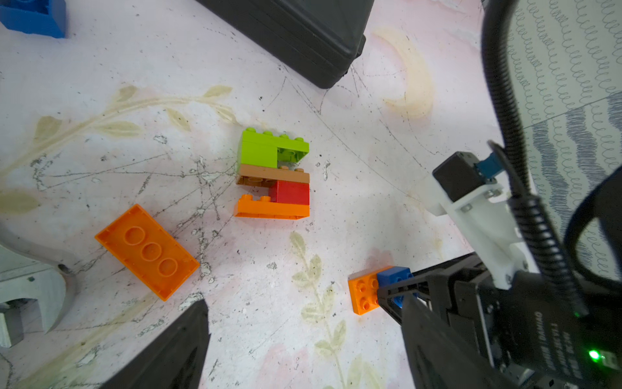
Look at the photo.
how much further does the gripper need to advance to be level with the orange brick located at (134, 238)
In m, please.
Roughly 0.066 metres.

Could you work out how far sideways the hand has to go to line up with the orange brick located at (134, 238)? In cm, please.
Left by 12.6 centimetres.

